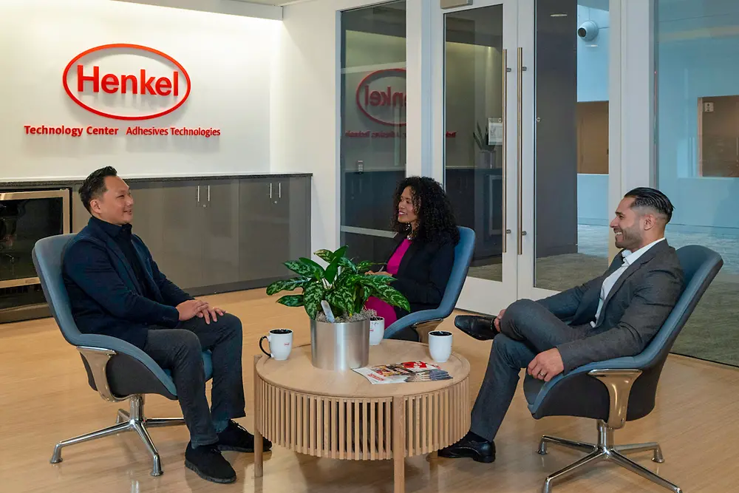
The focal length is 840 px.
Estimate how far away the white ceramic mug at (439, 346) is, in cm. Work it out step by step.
Endpoints: (440, 330), (440, 362)
Real size ≈ 14.2 cm
Size in pixels = 362 - 330 = 32 px
Distance = focal length × real size / size in pixels = 840 × 14.2 / 32 = 372.8 cm
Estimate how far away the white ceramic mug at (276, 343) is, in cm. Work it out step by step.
Endpoints: (258, 343), (292, 343)
Real size ≈ 15.3 cm
Size in pixels = 292 - 258 = 34 px
Distance = focal length × real size / size in pixels = 840 × 15.3 / 34 = 378.0 cm
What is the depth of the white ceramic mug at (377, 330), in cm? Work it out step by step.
Endpoints: (377, 316), (376, 345)
Real size ≈ 14.0 cm
Size in pixels = √((377 - 376)² + (345 - 316)²) = 29 px
Distance = focal length × real size / size in pixels = 840 × 14.0 / 29 = 405.5 cm
